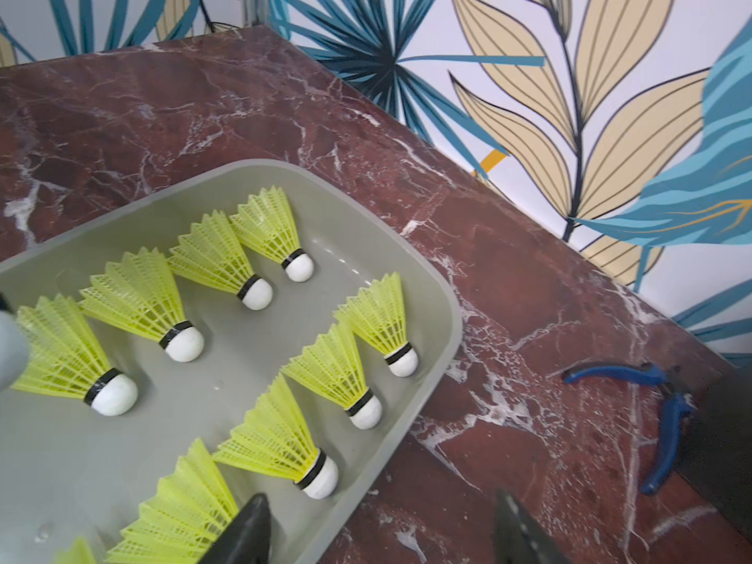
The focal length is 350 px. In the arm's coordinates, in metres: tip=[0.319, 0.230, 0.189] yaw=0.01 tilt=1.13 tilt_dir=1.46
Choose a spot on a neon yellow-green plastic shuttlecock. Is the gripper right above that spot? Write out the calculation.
Neon yellow-green plastic shuttlecock: at (185, 517)
Where the gripper would land: (329, 552)
Error right in the picture ≈ -0.076 m
Error up in the picture ≈ 0.015 m
Picture right, in the arm's axes = (cos(yaw), sin(yaw)) = (cos(0.01), sin(0.01)) = (1.000, 0.010)
Picture up, in the arm's axes = (-sin(yaw), cos(yaw)) = (-0.010, 1.000)
Move = error right × picture right + error up × picture up = -0.076 × (1.000, 0.010) + 0.015 × (-0.010, 1.000) = (-0.076, 0.014) m
Target = tip + move = (0.319, 0.230) + (-0.076, 0.014) = (0.243, 0.244) m
Length of the move = √((-0.076)² + 0.014²) = 0.077 m
Lined up (within 0.02 m)? 0.077 ≥ 0.02, so no
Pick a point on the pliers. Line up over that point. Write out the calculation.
Pliers: at (648, 375)
Where the gripper would land: (329, 552)
Error right in the picture ≈ 0.313 m
Error up in the picture ≈ 0.152 m
Picture right, in the arm's axes = (cos(yaw), sin(yaw)) = (cos(0.01), sin(0.01)) = (1.000, 0.010)
Picture up, in the arm's axes = (-sin(yaw), cos(yaw)) = (-0.010, 1.000)
Move = error right × picture right + error up × picture up = 0.313 × (1.000, 0.010) + 0.152 × (-0.010, 1.000) = (0.311, 0.155) m
Target = tip + move = (0.319, 0.230) + (0.311, 0.155) = (0.630, 0.385) m
Length of the move = √(0.311² + 0.155²) = 0.347 m
Lined up before the move (within 0.02 m)? 0.347 ≥ 0.02, so no
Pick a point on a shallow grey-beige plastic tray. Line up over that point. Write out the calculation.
Shallow grey-beige plastic tray: at (14, 471)
Where the gripper would land: (329, 552)
Error right in the picture ≈ -0.193 m
Error up in the picture ≈ 0.040 m
Picture right, in the arm's axes = (cos(yaw), sin(yaw)) = (cos(0.01), sin(0.01)) = (1.000, 0.010)
Picture up, in the arm's axes = (-sin(yaw), cos(yaw)) = (-0.010, 1.000)
Move = error right × picture right + error up × picture up = -0.193 × (1.000, 0.010) + 0.040 × (-0.010, 1.000) = (-0.193, 0.038) m
Target = tip + move = (0.319, 0.230) + (-0.193, 0.038) = (0.126, 0.268) m
Length of the move = √((-0.193)² + 0.038²) = 0.197 m
Lined up before the move (within 0.02 m)? 0.197 ≥ 0.02, so no
